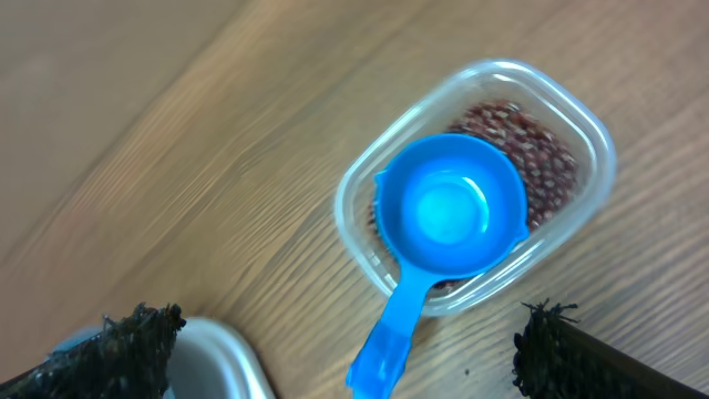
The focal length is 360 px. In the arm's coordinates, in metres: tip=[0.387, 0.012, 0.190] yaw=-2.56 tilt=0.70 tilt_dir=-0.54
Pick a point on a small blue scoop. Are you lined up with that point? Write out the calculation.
Small blue scoop: at (451, 200)
Going straight down, the gripper lands at: (424, 296)
Error right in the image ~ 0.015 m
Error up in the image ~ 0.062 m
Image right, in the arm's axes = (cos(yaw), sin(yaw)) = (cos(-2.56), sin(-2.56)) = (-0.836, -0.549)
Image up, in the arm's axes = (-sin(yaw), cos(yaw)) = (0.549, -0.836)
Move = error right * image right + error up * image up = 0.015 * (-0.836, -0.549) + 0.062 * (0.549, -0.836) = (0.021, -0.060) m
Goal = tip + move = (0.387, 0.012) + (0.021, -0.060) = (0.408, -0.048) m
Distance to move = sqrt(0.021**2 + (-0.060)**2) = 0.064 m
Lined up (within 0.02 m)? 0.064 >= 0.02, so no
